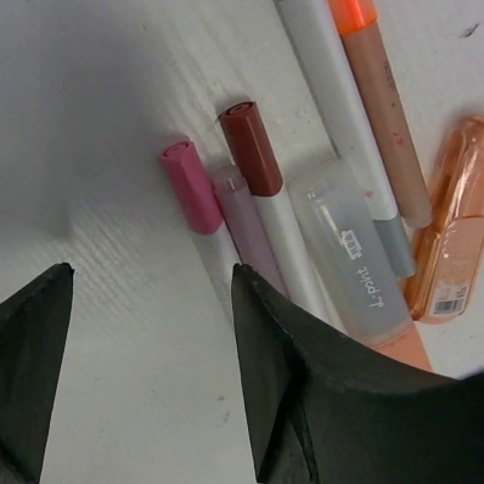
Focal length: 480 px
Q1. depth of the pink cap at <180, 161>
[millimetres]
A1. 149 millimetres

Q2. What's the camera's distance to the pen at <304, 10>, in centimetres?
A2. 14.1 centimetres

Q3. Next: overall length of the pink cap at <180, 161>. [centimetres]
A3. 3.3 centimetres

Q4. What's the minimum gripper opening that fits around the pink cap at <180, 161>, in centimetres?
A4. 1.2 centimetres

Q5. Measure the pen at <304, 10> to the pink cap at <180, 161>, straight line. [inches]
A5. 2.3 inches

